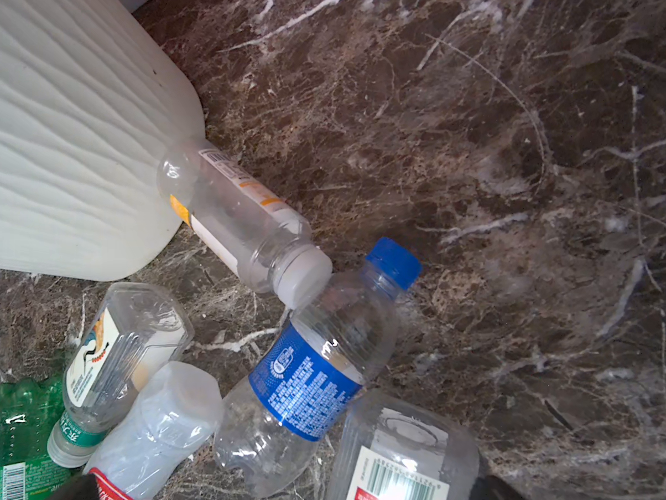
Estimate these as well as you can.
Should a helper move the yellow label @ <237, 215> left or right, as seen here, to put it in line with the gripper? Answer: right
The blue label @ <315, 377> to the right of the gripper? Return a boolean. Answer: true
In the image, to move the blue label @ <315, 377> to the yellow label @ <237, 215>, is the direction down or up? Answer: up
